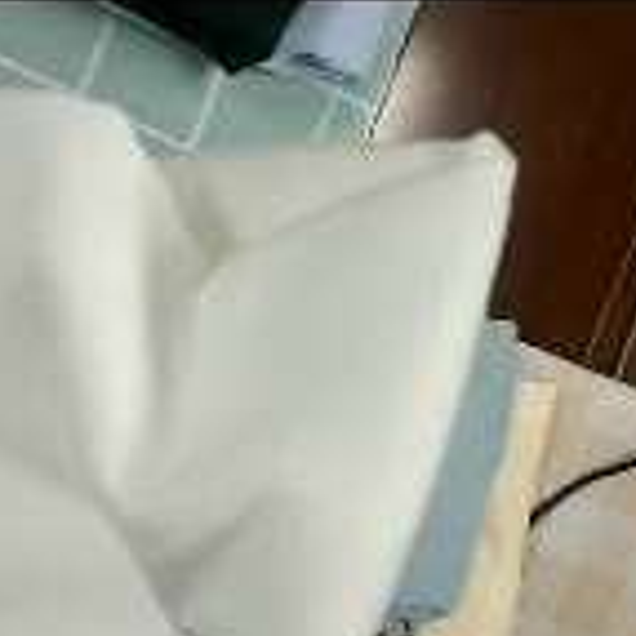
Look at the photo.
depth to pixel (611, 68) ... 0.632 m
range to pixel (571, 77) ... 0.623 m
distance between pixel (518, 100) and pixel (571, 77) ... 0.038 m
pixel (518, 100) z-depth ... 0.611 m
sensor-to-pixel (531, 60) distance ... 0.612 m
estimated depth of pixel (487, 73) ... 0.601 m
